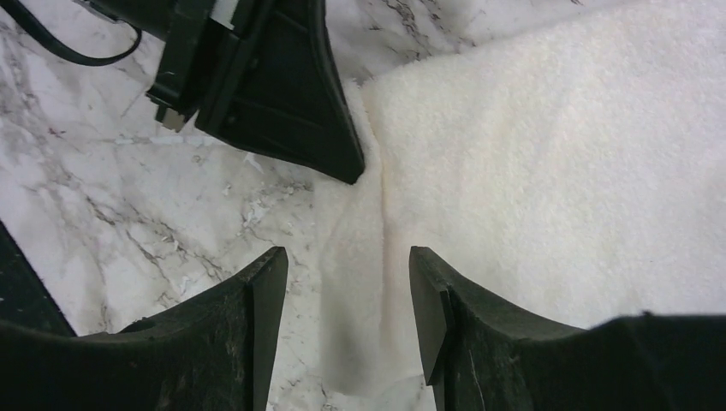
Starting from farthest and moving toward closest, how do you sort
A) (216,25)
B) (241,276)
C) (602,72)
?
1. (602,72)
2. (216,25)
3. (241,276)

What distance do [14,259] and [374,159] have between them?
276 mm

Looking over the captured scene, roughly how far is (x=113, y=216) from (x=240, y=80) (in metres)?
0.168

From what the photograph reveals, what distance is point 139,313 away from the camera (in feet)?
0.808

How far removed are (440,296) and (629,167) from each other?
0.504ft

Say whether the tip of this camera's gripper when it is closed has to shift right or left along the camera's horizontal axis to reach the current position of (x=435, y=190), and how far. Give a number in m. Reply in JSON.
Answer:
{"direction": "right", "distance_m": 0.043}

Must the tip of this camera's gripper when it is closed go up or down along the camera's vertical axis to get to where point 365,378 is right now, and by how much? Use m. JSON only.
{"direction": "down", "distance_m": 0.078}

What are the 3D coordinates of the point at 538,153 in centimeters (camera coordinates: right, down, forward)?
(8.8, -2.8, 18.8)

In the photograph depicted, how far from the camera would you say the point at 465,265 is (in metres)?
0.201

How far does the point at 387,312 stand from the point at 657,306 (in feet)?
0.458

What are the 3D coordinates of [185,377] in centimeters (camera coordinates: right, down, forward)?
(-3.1, 2.9, 6.3)

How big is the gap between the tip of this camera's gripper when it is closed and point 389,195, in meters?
0.061

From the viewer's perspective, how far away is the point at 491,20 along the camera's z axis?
0.695 feet

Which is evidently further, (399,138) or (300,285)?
(300,285)

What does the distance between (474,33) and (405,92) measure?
0.206ft

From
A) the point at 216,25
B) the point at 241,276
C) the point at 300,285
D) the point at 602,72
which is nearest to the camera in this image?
the point at 241,276

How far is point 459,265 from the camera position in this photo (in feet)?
0.663

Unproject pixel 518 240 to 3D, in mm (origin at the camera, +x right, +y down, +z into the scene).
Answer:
(80, 17, 193)

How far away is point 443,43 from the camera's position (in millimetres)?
216

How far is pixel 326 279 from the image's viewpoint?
21.4cm

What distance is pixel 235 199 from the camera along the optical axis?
0.237m

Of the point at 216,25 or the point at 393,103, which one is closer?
the point at 216,25

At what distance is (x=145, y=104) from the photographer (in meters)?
0.252

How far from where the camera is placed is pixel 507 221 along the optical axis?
0.194 metres

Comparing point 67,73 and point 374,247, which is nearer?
point 374,247

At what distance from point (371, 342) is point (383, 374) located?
0.79 inches

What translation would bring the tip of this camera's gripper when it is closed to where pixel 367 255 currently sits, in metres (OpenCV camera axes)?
(0.008, 0.008, 0.053)
